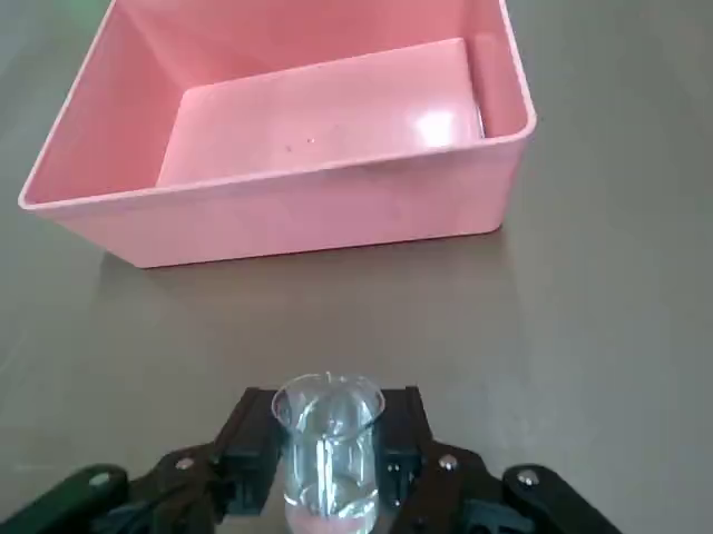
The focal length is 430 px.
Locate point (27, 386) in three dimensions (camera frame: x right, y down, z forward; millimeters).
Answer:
(-259, 90, 333)

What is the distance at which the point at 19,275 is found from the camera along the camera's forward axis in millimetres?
390

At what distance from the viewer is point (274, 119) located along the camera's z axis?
413 millimetres

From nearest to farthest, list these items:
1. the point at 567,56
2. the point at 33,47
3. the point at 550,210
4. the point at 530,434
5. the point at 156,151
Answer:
the point at 530,434 < the point at 550,210 < the point at 567,56 < the point at 156,151 < the point at 33,47

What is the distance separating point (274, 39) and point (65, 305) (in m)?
0.31

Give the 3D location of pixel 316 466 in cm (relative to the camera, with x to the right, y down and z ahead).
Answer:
(-1.3, 5.7, 12.5)

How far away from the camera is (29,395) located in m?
0.33

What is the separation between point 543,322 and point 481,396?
6.3cm

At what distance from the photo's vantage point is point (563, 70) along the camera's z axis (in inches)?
14.50

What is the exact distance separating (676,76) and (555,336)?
0.812 feet

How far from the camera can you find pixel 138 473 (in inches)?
11.11

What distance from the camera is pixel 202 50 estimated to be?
42.8 centimetres

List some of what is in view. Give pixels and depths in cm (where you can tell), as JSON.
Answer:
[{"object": "small beaker", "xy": [330, 455]}, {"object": "pink tray", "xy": [300, 121], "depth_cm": 40.4}]

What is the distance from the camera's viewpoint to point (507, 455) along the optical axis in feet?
0.80

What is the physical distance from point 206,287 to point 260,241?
0.06 meters

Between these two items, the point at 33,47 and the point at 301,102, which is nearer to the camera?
the point at 301,102

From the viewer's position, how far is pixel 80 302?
0.36 metres

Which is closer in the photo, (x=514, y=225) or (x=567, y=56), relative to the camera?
(x=514, y=225)
